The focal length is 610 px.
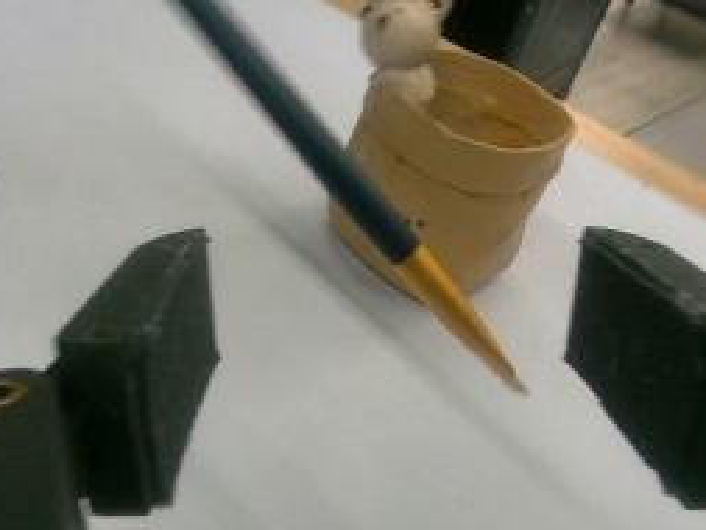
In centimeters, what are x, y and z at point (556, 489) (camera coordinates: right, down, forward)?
(6.7, 7.4, 19.8)

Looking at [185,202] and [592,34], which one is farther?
[592,34]

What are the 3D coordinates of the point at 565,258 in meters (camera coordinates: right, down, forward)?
(0.104, -0.003, 0.297)

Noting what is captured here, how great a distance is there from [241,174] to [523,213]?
5.35 inches

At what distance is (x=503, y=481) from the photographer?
196 millimetres

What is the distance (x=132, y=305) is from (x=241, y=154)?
240 millimetres

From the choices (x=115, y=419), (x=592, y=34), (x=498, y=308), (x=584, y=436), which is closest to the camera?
(x=115, y=419)

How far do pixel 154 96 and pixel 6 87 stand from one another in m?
0.071

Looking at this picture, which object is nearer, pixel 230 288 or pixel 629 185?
pixel 230 288

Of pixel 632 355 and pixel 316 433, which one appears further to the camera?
pixel 316 433

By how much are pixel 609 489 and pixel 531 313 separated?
0.082 metres

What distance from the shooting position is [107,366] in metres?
0.068

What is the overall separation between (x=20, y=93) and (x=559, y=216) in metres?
0.285

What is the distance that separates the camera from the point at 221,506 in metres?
0.170

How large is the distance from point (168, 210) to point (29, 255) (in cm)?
5.9

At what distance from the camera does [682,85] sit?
269.9 cm

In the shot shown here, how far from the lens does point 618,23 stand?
10.578 feet

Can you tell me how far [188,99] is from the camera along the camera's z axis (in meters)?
0.336

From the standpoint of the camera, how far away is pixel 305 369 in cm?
21.4

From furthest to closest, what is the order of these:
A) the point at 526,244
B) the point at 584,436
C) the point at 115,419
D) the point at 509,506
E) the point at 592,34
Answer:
1. the point at 592,34
2. the point at 526,244
3. the point at 584,436
4. the point at 509,506
5. the point at 115,419

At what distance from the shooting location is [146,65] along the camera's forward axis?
354mm

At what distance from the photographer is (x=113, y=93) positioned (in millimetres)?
324

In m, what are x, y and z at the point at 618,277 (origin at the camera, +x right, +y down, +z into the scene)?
(0.038, 0.002, 0.086)
